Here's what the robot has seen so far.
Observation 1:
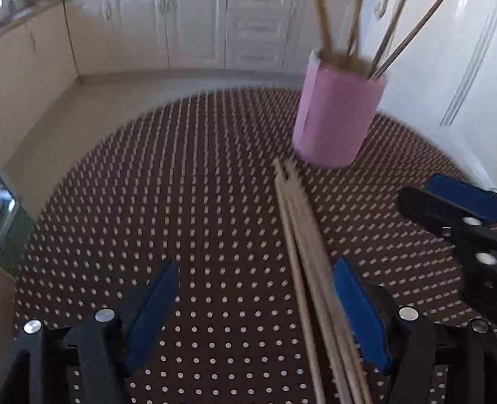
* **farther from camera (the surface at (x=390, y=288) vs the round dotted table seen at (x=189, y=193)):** round dotted table seen at (x=189, y=193)
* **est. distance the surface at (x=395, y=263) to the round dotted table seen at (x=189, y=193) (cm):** 20.4
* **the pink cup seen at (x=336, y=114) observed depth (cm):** 23.2
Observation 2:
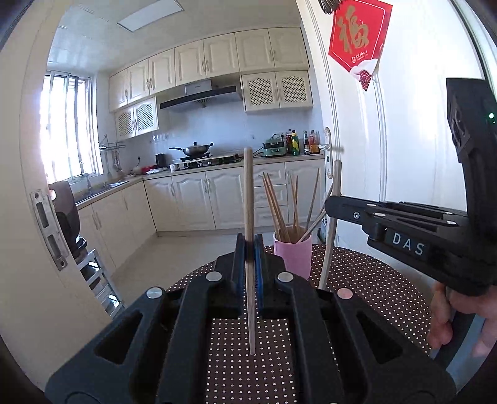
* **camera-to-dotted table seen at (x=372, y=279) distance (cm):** 31.6
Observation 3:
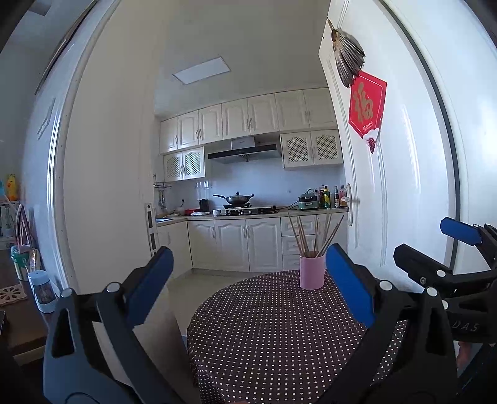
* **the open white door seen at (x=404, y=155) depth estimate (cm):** 46.7
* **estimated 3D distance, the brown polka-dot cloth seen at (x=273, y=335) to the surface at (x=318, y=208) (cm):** 193.3
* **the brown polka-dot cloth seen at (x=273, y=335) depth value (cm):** 32.1
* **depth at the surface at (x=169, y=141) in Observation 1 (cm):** 29.6
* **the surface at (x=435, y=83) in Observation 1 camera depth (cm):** 43.7
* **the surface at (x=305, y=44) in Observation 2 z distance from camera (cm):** 154.1
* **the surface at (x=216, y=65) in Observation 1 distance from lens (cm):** 166.7
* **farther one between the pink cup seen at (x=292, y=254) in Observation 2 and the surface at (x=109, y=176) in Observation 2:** surface at (x=109, y=176) in Observation 2
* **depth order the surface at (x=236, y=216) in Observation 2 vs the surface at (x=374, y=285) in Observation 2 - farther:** surface at (x=236, y=216) in Observation 2
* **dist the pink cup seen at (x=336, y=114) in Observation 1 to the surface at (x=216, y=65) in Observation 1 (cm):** 169.3
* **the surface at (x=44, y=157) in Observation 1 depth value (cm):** 117.1
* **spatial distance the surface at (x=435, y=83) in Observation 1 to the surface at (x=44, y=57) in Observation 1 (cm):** 199.2
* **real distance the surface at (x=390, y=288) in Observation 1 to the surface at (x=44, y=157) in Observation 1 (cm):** 161.5
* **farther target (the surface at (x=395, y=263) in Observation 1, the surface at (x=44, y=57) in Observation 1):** surface at (x=44, y=57) in Observation 1
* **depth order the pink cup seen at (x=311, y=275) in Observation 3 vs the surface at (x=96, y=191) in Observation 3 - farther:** pink cup seen at (x=311, y=275) in Observation 3
